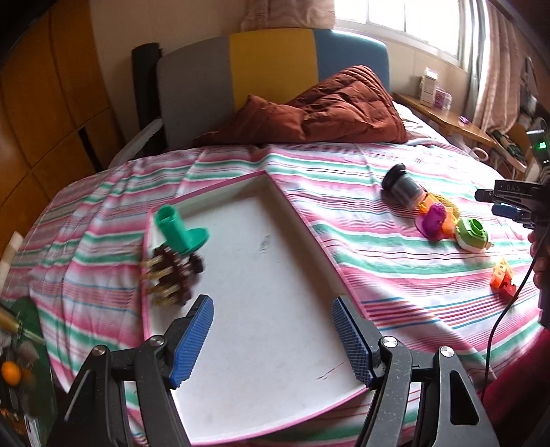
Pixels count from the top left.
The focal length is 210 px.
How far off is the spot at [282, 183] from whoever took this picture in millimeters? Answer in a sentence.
From the viewpoint of this photo, the spot at [282, 183] is 335 millimetres away.

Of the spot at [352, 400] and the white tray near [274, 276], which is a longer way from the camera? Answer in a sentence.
Between the white tray near [274, 276] and the spot at [352, 400], the one that lies farther from the camera is the white tray near [274, 276].

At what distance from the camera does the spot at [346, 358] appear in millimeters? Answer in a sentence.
The distance between the camera and the spot at [346, 358] comes out to 155 millimetres.

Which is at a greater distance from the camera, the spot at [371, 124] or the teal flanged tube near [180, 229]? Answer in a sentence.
Out of the spot at [371, 124] and the teal flanged tube near [180, 229], the one further from the camera is the spot at [371, 124].

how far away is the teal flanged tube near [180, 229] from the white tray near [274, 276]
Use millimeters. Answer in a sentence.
From the white tray near [274, 276] to the teal flanged tube near [180, 229] it is 120 millimetres.

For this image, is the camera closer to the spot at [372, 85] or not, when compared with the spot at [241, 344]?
No

